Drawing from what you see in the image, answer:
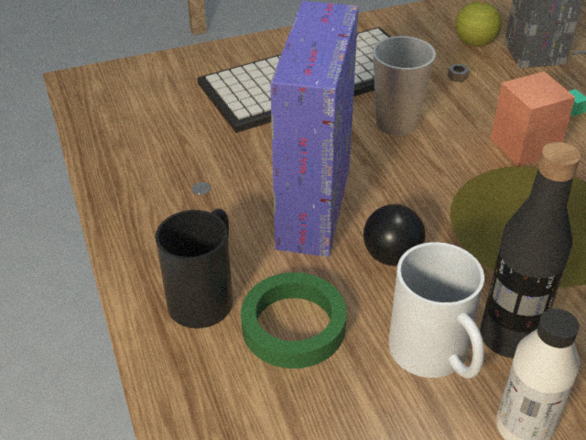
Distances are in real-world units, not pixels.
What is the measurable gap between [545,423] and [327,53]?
393 mm

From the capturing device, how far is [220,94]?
1.09 m

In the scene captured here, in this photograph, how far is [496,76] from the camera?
3.779 feet

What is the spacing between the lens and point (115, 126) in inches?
42.06

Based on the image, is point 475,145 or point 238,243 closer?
point 238,243

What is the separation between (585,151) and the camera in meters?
1.02

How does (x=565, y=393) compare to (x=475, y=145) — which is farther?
(x=475, y=145)

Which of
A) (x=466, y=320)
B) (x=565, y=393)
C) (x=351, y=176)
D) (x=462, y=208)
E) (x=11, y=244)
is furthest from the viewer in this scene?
(x=11, y=244)

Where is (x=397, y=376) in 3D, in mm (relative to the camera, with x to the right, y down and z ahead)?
(101, 150, 773)

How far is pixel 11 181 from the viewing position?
7.012 feet

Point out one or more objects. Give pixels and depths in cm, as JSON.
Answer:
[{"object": "mug", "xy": [435, 325], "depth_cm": 71.9}, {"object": "bottle", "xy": [540, 379], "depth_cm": 64.7}]

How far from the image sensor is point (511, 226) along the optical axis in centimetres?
70.7

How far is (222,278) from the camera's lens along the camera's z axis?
78.7cm

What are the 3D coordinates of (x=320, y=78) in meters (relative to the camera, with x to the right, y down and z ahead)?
(0.025, -0.132, 0.752)

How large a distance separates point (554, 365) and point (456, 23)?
2.253 ft

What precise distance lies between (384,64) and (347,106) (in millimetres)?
133

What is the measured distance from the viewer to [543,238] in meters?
0.69

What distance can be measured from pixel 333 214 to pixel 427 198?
0.15 m
